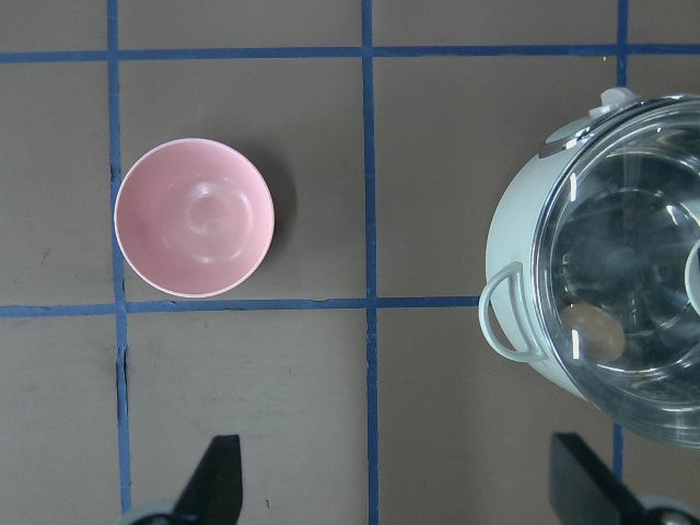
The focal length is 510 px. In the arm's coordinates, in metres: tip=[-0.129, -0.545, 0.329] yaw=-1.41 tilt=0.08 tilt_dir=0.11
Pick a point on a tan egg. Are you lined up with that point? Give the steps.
Tan egg: pixel (602, 343)
Where the gripper would land: (364, 316)
Gap right in the picture ~ 0.195 m
Gap up in the picture ~ -0.016 m
Picture right, in the arm's axes = (cos(yaw), sin(yaw)) = (cos(-1.41), sin(-1.41)) = (0.160, -0.987)
Picture up, in the arm's axes = (-sin(yaw), cos(yaw)) = (0.987, 0.160)
Move = gap right * picture right + gap up * picture up = 0.195 * (0.160, -0.987) + (-0.016) * (0.987, 0.160) = (0.015, -0.195) m
Target = tip + move = (-0.129, -0.545) + (0.015, -0.195) = (-0.114, -0.740) m
Length of the move = sqrt(0.015**2 + (-0.195)**2) = 0.196 m
Lined up (within 0.02 m)? 0.196 >= 0.02, so no
